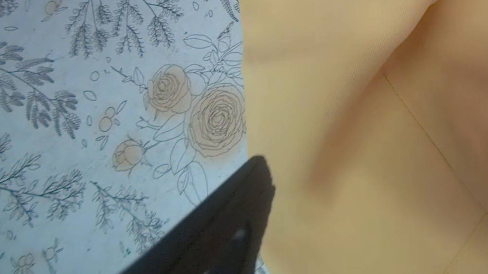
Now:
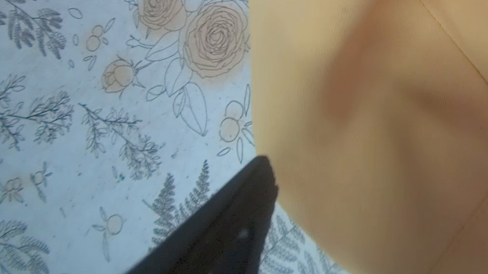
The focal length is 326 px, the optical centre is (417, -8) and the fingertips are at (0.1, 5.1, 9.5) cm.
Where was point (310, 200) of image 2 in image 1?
[297, 269]
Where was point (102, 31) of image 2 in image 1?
[114, 113]
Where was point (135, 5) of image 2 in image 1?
[146, 88]
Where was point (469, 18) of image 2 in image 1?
[435, 106]
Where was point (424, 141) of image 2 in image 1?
[397, 214]
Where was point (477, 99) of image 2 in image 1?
[440, 178]
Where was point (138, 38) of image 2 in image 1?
[147, 119]
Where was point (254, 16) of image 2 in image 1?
[252, 101]
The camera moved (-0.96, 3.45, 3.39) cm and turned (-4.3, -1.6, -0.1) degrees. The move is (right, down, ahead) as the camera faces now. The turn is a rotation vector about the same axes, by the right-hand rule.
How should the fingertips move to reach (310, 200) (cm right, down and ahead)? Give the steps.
Same point in image 1: (297, 269)
Lens distortion: small, but non-square pixels can throw off triangulation
Estimated depth ≈ 14.3 cm
Right of the camera ≈ -4.7 cm
Down from the camera ≈ 8.5 cm
From the fingertips = (right, down, depth) − fingertips = (-4.7, 8.5, 14.3) − (0.1, 5.1, 9.5) = (-4.8, 3.4, 4.8) cm
Would the fingertips close on that exact spot? no
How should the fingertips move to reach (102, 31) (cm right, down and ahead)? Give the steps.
Same point in image 1: (114, 113)
Lens distortion: small, but non-square pixels can throw off triangulation
Estimated depth ≈ 18.2 cm
Right of the camera = (x − centre x) × depth ÷ focal length = (102 − 417) × 18.2 ÷ 326 = -17.6 cm
Down from the camera = (y − centre y) × depth ÷ focal length = (31 − (-8)) × 18.2 ÷ 326 = 2.2 cm
From the fingertips = (right, down, depth) − fingertips = (-17.6, 2.2, 18.2) − (0.1, 5.1, 9.5) = (-17.7, -2.9, 8.7) cm
Would the fingertips close on that exact spot? no
